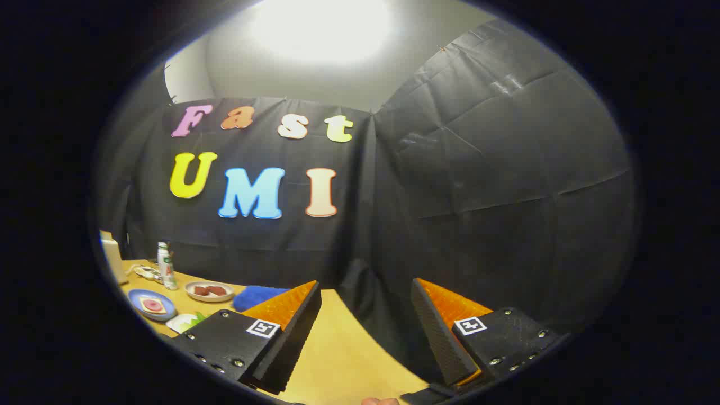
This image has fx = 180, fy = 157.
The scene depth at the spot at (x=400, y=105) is 0.943 meters.
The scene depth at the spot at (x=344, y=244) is 1.046 meters.
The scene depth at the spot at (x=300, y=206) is 0.964 meters.
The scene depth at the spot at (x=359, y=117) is 1.276 meters.
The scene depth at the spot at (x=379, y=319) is 0.813 meters.
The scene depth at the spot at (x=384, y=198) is 1.075 meters.
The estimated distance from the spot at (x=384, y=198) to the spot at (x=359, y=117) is 0.797 meters.
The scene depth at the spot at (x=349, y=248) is 1.057 meters.
